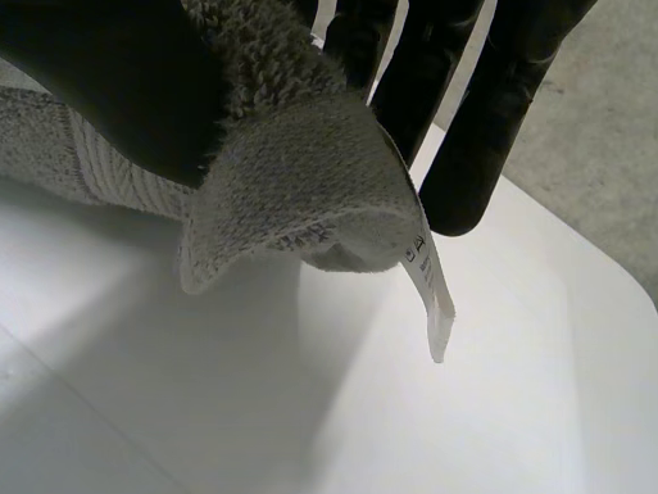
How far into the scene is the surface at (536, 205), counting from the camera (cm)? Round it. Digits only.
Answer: 60
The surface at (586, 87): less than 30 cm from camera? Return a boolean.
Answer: False
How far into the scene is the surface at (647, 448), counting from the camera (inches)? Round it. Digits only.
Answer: 14
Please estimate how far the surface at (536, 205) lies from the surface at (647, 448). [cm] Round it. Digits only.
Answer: 32
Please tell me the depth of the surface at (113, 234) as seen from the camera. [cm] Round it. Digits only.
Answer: 21
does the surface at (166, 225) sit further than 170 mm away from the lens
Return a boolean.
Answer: True
